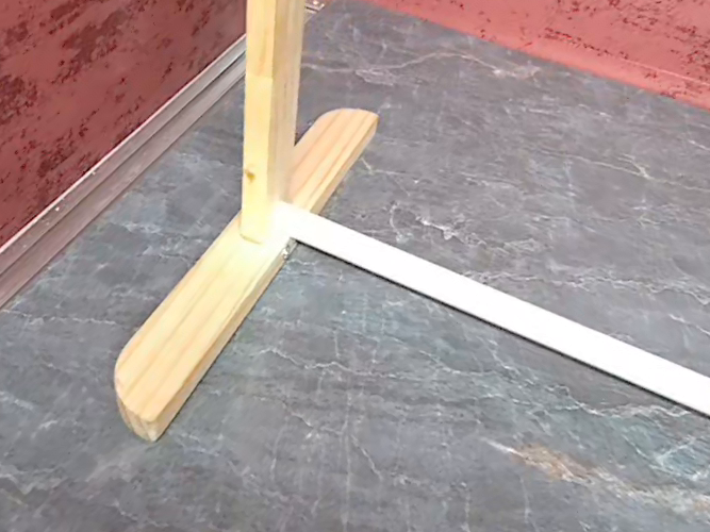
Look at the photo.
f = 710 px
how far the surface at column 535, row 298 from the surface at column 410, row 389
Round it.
~8 cm.
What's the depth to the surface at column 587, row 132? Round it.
~45 cm.
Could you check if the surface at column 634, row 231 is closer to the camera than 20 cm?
No.
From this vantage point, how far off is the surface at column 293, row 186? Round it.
~36 cm.
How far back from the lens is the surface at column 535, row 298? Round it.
~35 cm.
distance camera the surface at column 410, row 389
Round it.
~30 cm.
